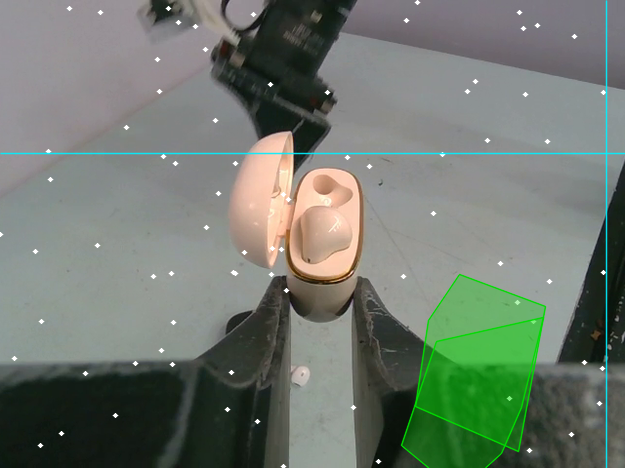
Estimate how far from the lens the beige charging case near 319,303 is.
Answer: 4.8 inches.
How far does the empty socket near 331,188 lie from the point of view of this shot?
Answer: 5.6 inches.
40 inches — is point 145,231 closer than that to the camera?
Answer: Yes.
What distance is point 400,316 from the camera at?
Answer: 16.0 inches.
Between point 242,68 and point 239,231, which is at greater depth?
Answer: Point 242,68.
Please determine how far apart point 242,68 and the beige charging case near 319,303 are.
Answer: 9.4 inches.
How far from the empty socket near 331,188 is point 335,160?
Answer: 17.4 inches.
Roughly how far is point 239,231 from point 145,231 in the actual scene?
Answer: 17.9 inches.
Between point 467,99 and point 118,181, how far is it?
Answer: 20.9 inches.
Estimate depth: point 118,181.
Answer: 23.7 inches.
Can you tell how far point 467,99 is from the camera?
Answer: 25.2 inches.
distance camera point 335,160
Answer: 22.7 inches.
